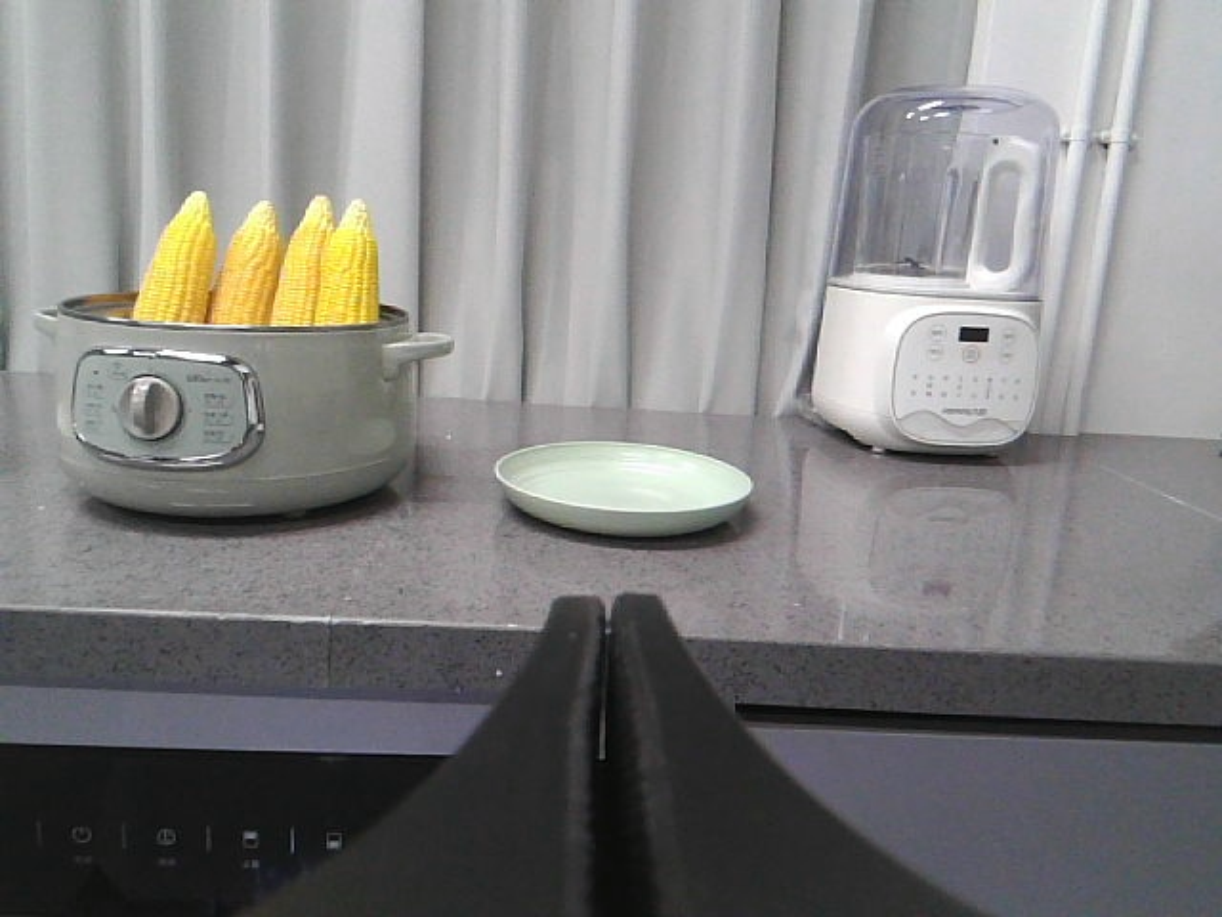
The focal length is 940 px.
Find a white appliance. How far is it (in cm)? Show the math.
Position in the image: (927, 358)
Edge pixels: (918, 449), (951, 88)
Size in pixels = √((951 − 918)² + (449 − 88)²) = 363 px
Physical size ≈ 35.7 cm
Distance from the camera = focal length × physical size ÷ size in pixels = 940 × 35.7 ÷ 363 = 92.4 cm
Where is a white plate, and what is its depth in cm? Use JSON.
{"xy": [608, 488], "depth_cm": 76.1}
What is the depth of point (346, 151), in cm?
107.0
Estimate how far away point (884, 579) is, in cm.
62.3
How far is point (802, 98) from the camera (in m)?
1.072
